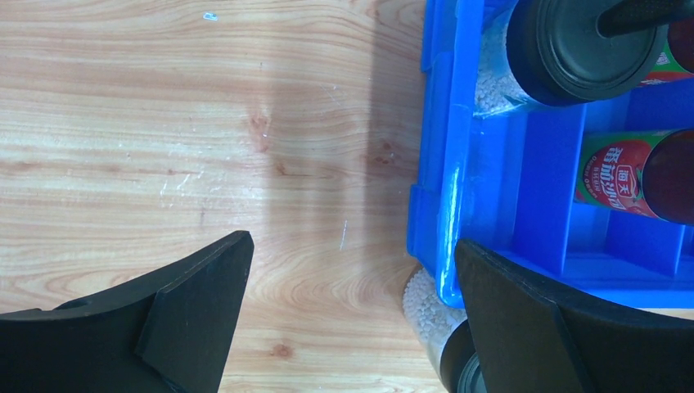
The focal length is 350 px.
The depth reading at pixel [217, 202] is 0.252 meters.
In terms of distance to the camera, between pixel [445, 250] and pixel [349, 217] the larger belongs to pixel [349, 217].
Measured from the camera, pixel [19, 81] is 0.225 meters away.
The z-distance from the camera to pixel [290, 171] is 0.255 meters.
